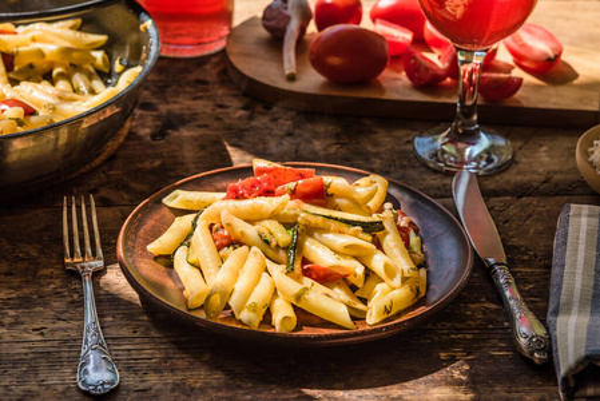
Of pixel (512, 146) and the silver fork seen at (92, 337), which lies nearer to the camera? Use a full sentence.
Of pixel (512, 146) and the silver fork seen at (92, 337), the lower depth value goes to the silver fork seen at (92, 337).
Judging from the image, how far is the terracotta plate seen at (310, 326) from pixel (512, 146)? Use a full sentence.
The direct distance between the terracotta plate seen at (310, 326) and pixel (512, 146) works out to 309 millimeters.
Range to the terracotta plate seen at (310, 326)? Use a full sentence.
In this image, the depth of the terracotta plate seen at (310, 326) is roughly 618 millimeters.
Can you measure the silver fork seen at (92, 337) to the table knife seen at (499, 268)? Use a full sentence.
The distance separating the silver fork seen at (92, 337) and the table knife seen at (499, 268) is roughly 245 millimeters.
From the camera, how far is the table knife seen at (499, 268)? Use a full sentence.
The camera is separated from the table knife seen at (499, 268) by 671 millimeters.
